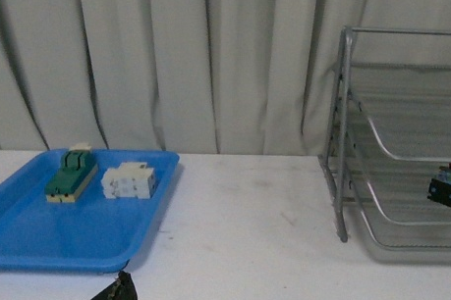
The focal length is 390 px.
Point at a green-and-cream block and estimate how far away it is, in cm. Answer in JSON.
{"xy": [70, 174], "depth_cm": 62.7}
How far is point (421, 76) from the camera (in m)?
0.671
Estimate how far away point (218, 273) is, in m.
0.483
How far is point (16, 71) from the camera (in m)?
0.686
